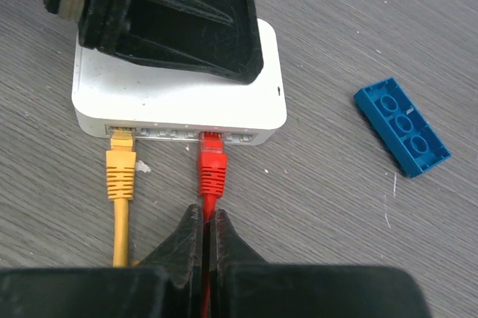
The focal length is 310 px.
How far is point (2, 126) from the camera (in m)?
0.146
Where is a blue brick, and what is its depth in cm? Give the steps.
Pixel: (414, 144)
Edges: (371, 85), (431, 168)
Span in the image = √((431 − 371)² + (168 − 85)²) = 102 px
Physical span ≈ 6.6 cm
Distance = focal length × physical span ÷ span in the image = 310 × 6.6 ÷ 102 = 20.1 cm
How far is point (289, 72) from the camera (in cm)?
20.9
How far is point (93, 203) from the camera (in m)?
0.144
